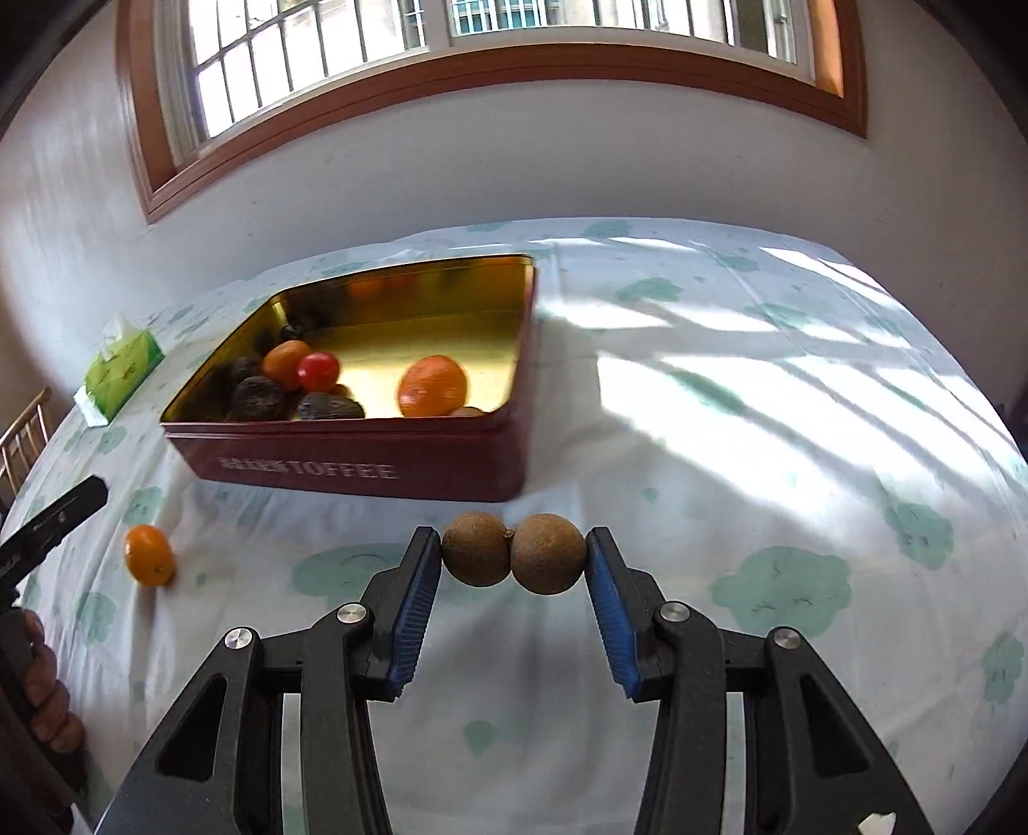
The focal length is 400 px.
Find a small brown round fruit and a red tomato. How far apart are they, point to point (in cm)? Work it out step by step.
Small brown round fruit: at (476, 540), depth ~ 11.0 cm
Red tomato: at (319, 369), depth ~ 23.7 cm
Offset across the image ~ 13.8 cm
Depth offset = 23.7 - 11.0 = 12.7 cm
Distance = sqrt(offset across the image**2 + depth offset**2) = sqrt(13.8**2 + 12.7**2) = 18.8 cm
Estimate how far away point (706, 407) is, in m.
0.20
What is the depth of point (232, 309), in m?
0.44
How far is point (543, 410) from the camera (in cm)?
21.6
